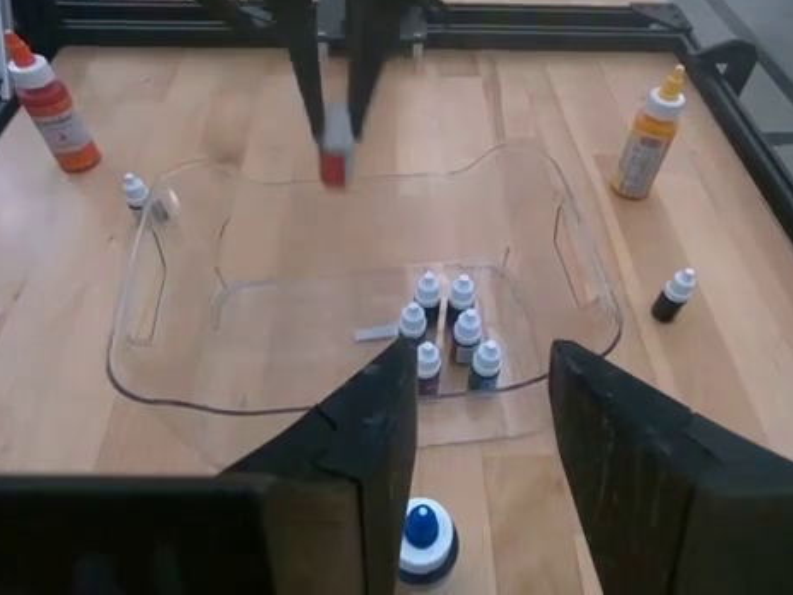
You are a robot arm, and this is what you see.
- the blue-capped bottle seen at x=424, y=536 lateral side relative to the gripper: left
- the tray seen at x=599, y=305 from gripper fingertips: 13.1 inches
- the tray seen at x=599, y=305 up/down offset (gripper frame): down: 4.1 inches
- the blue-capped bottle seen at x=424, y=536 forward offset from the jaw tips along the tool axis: 3.2 inches
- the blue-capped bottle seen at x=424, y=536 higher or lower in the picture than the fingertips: lower
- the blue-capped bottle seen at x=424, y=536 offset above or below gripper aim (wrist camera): down: 4.7 inches
